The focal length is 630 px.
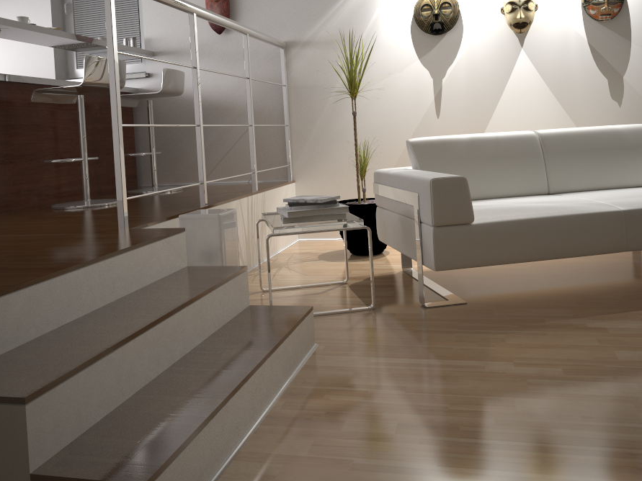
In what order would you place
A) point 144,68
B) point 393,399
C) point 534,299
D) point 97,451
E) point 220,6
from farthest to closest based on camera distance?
1. point 144,68
2. point 220,6
3. point 534,299
4. point 393,399
5. point 97,451

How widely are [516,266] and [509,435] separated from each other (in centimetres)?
196

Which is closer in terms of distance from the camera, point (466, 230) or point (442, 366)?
point (442, 366)

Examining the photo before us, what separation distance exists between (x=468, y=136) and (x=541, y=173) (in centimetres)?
43

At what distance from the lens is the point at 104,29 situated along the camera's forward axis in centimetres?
507

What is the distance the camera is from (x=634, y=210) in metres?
2.80

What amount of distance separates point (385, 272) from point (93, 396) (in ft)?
7.34

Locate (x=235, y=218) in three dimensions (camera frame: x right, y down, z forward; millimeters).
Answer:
(-378, -98, 2797)

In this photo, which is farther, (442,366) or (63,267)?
(442,366)

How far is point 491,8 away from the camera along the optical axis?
4.16m

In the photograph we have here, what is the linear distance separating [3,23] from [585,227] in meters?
3.13

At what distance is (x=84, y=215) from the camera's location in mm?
3139

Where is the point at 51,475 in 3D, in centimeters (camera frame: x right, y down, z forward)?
(-52, 45, 131)

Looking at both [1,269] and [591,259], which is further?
[591,259]

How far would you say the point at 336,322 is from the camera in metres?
2.71

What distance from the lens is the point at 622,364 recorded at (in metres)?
2.08

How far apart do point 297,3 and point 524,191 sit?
2260 millimetres

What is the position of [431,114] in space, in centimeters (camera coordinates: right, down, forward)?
(78, -89, 439)

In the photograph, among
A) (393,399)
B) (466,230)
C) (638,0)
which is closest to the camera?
(393,399)

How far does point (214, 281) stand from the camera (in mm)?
2218

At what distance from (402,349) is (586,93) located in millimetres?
2686

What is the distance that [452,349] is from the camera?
7.58 ft

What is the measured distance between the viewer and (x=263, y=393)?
189 cm
